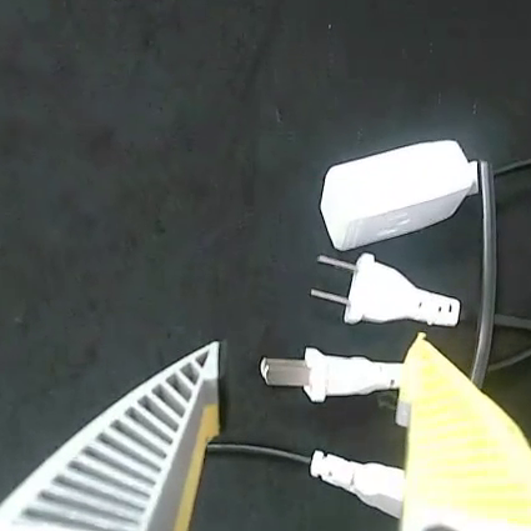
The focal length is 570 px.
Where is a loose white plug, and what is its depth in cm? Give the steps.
Position in the image: (330, 376)
Edge pixels: (325, 399), (333, 355)
Size in the image = √((333 − 325)² + (399 − 355)²) = 45 px
Real size ≈ 1.5 cm
Distance = focal length × real size ÷ size in the image = 570 × 1.5 ÷ 45 = 19.0 cm
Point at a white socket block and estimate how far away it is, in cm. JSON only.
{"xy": [399, 194], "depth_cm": 19.3}
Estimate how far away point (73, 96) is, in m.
0.240
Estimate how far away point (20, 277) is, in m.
0.213
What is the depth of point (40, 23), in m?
0.253
